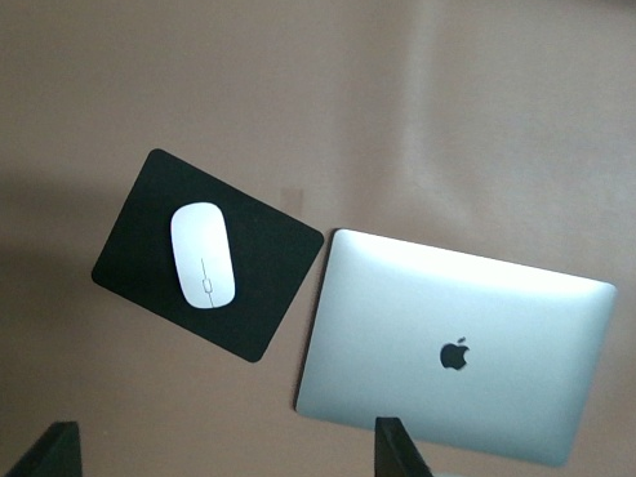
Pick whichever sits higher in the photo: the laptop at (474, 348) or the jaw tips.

The laptop at (474, 348) is higher in the photo.

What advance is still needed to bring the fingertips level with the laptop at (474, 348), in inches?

Estimated 14.2 in.

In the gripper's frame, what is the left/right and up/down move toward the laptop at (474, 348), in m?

It's 0.235 m to the right and 0.084 m down.

